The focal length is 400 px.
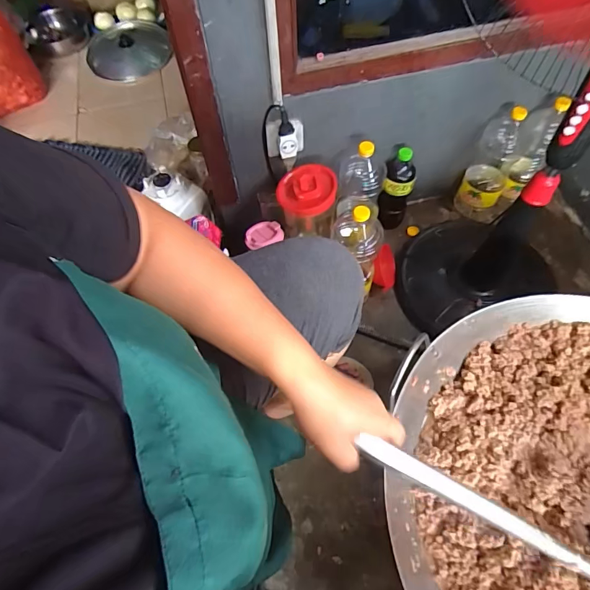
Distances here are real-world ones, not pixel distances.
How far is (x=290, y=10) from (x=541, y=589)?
2.851ft

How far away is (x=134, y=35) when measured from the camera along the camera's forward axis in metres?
1.37

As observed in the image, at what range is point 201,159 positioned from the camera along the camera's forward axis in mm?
1007

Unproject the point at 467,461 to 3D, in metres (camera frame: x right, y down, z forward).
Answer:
(0.245, 0.237, 0.572)

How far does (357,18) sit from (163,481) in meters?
0.78

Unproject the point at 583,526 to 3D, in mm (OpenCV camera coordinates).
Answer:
(395, 317, 551)

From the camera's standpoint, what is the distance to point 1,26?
114.9cm

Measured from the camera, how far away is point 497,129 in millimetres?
962

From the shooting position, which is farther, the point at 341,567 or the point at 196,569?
the point at 341,567

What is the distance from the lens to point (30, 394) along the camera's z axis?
0.19 m

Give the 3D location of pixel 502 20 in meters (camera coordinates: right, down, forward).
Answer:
(0.399, -0.528, 0.775)

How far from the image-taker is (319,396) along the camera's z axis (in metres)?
0.35

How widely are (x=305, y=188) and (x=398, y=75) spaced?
0.28 m

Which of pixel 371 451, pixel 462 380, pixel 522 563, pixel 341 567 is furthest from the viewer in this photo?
pixel 341 567

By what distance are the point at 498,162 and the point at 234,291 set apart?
93.9 cm

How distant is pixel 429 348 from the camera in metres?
0.61

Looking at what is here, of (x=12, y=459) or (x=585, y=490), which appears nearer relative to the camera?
(x=12, y=459)

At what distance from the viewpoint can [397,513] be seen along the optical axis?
20.39 inches

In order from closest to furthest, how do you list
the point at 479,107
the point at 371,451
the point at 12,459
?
1. the point at 12,459
2. the point at 371,451
3. the point at 479,107

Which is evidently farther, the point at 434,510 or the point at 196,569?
the point at 434,510

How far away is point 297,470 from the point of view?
82.3cm

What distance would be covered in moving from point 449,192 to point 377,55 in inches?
19.07

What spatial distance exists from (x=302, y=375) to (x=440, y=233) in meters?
0.82
